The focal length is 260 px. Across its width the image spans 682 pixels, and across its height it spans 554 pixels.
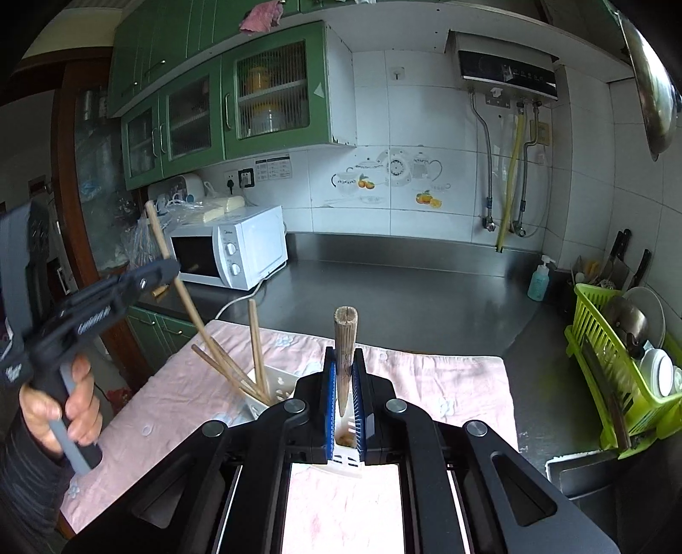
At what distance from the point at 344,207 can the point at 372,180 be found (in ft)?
0.54

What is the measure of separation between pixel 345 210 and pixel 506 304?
27.65 inches

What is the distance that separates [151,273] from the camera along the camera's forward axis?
0.17m

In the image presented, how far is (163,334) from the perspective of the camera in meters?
0.92

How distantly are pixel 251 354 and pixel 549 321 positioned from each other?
0.88m

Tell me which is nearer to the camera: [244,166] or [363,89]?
[363,89]

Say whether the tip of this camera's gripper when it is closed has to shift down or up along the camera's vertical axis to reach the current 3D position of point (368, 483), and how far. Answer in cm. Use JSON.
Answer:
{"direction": "down", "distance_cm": 25.1}

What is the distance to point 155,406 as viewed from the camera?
1.390ft

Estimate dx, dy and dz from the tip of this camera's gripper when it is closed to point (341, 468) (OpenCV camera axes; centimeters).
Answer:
(0.1, 21.9, 18.4)

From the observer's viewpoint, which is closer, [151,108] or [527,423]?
[527,423]

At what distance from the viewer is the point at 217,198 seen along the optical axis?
1.01 meters

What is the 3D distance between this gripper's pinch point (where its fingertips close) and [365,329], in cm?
56.9

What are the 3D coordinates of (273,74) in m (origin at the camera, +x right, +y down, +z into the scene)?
(-0.208, -0.674, 0.595)

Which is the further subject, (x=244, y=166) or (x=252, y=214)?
(x=244, y=166)

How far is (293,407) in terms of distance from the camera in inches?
2.99

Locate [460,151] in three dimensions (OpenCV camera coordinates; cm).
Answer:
(43.8, -50.4, 78.4)

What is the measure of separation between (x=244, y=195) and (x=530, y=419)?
1.31 meters

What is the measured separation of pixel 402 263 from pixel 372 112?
2.012 feet

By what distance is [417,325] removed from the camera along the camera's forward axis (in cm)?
69.2

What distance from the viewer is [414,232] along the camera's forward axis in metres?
0.99

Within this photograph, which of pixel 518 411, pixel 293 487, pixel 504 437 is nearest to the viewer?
pixel 293 487

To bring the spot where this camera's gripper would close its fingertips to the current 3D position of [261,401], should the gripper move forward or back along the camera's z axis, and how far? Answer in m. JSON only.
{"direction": "forward", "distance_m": 0.175}

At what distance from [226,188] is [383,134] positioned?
0.77 m

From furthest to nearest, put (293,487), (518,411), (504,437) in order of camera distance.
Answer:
(518,411)
(504,437)
(293,487)

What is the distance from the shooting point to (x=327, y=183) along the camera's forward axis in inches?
39.17

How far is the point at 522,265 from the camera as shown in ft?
2.86

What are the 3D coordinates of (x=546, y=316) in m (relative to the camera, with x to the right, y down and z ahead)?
(0.670, 0.087, 0.659)
